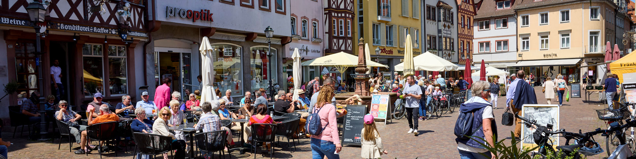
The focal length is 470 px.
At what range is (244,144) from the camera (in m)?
9.67

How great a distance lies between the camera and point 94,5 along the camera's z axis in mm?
13719

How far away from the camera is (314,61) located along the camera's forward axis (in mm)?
21203

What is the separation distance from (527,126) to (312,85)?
13471mm

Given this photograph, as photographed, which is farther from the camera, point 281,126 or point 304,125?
point 304,125

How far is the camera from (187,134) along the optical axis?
943 cm

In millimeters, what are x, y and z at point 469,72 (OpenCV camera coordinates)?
(7574, -340, 23375)

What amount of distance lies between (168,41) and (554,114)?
46.1ft

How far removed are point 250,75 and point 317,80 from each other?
479 centimetres

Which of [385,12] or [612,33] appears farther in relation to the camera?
[612,33]

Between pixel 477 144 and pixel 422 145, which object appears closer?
pixel 477 144

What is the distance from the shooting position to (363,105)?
10.4m

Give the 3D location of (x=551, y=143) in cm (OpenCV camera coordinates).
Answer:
(310, 86, 620)

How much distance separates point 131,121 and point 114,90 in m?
7.19

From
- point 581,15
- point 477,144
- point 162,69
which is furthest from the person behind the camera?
point 581,15

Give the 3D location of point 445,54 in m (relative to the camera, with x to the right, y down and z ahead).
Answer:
(11.00, -2.18, 40.22)

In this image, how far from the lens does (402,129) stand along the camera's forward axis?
1247 centimetres

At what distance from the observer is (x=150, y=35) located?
1606 cm

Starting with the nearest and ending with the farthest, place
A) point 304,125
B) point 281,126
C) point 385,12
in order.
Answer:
point 281,126 → point 304,125 → point 385,12

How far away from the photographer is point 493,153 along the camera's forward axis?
3967 mm

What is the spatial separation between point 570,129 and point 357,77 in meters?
6.30

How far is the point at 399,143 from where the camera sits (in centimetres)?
1015

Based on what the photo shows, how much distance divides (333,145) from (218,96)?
9.06 metres
